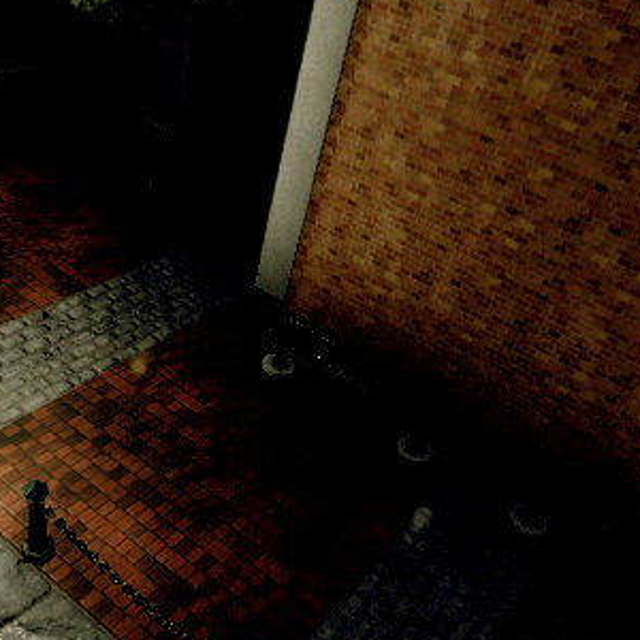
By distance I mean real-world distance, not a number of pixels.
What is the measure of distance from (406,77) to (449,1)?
28.8 inches

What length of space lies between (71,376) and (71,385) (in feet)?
0.49

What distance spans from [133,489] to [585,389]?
4.74 metres

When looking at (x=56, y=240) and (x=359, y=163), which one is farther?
(x=56, y=240)

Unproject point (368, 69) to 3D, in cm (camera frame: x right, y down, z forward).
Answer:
(43, -245, 747)

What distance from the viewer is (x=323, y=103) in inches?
342

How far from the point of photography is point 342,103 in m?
7.91

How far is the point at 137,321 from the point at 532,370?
188 inches

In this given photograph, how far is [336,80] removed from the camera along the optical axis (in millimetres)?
8501

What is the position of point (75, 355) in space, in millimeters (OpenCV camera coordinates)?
(-2897, 438, 7846)

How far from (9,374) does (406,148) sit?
4.89 metres

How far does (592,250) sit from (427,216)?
167cm

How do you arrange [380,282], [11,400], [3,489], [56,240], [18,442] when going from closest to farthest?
[3,489]
[18,442]
[11,400]
[380,282]
[56,240]

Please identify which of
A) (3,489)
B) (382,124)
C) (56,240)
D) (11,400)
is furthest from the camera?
(56,240)

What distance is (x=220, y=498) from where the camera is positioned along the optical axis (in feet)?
21.7

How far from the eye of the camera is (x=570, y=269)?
7.02m

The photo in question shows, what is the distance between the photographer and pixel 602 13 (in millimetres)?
6252

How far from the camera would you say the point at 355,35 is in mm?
7593

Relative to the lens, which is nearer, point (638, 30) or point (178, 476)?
point (638, 30)

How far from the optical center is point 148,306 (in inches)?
356

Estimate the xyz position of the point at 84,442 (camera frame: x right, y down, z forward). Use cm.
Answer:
(-246, 128, 677)

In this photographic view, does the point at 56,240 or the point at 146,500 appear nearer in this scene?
the point at 146,500

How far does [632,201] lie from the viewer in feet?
21.5
